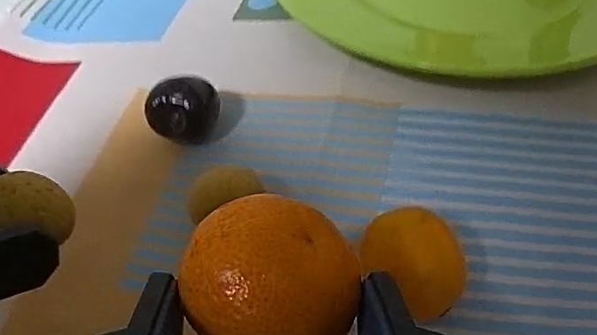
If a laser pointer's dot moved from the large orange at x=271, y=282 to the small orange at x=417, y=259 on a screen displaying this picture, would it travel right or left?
Right.
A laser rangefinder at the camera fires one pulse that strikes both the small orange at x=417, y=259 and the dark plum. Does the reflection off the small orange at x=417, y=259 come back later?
No.
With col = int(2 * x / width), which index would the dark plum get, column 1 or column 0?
Column 0.
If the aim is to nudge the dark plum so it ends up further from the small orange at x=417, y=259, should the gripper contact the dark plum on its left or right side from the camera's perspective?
Right.
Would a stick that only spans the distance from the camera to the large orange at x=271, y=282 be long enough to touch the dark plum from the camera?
No.
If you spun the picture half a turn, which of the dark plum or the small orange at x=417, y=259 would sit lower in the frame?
The dark plum.
